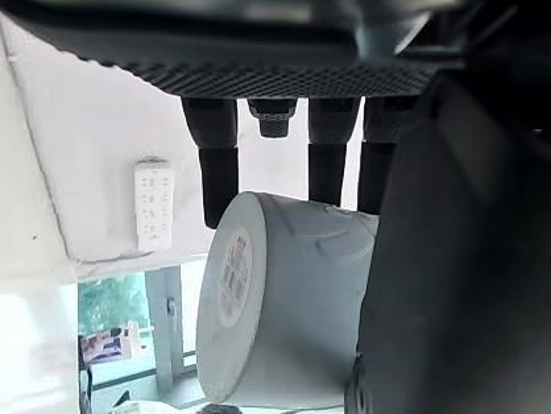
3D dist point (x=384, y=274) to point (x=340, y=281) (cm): 2.6
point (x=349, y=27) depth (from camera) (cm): 5.2
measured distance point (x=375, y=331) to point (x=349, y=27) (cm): 4.7
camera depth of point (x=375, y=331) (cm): 6.5
